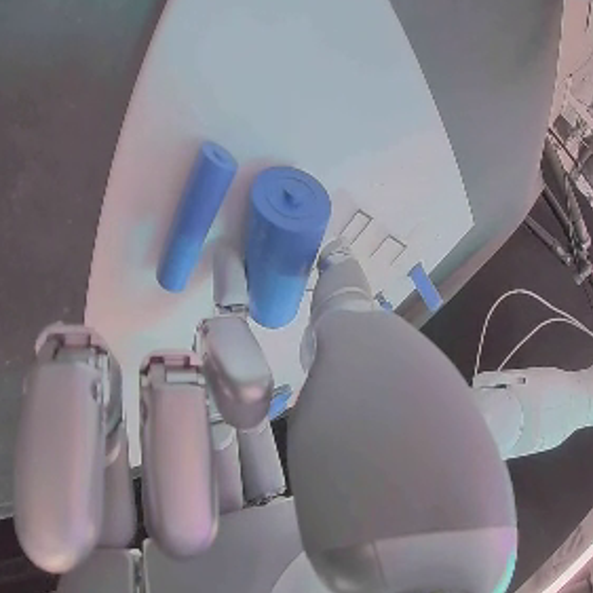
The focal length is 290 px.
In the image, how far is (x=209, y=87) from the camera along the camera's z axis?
0.265 ft

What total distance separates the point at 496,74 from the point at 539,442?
0.398 metres

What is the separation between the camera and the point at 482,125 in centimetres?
18.8

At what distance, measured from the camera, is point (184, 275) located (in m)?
0.108

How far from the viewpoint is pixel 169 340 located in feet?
0.519

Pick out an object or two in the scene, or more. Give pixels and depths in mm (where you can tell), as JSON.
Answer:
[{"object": "blue cylinder", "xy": [285, 243]}, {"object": "thinner blue rod", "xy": [195, 214], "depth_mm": 94}]

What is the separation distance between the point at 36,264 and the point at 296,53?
0.115 m

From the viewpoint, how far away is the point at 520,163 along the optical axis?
0.965 feet

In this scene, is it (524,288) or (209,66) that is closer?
(209,66)

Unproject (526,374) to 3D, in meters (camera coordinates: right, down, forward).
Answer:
(0.364, 0.089, 0.355)

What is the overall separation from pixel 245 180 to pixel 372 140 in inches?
2.75

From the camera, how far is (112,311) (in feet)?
0.385

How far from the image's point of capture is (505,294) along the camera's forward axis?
648mm

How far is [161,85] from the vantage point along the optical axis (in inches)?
2.81

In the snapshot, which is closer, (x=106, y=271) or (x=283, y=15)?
(x=283, y=15)

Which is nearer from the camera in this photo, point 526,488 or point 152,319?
point 152,319

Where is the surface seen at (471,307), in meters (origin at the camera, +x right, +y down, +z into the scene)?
(0.487, 0.014, 0.706)

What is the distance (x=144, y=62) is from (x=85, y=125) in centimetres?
2.4
